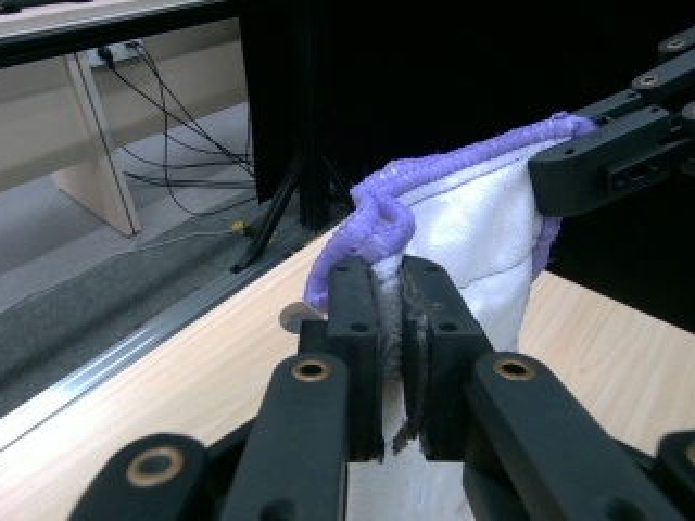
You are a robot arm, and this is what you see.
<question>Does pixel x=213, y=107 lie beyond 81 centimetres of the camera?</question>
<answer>Yes</answer>
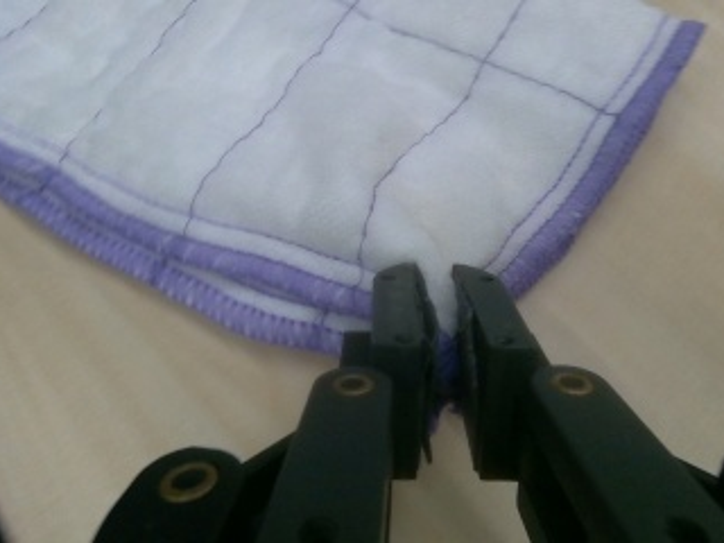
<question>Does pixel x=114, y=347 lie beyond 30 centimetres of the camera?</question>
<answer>No</answer>
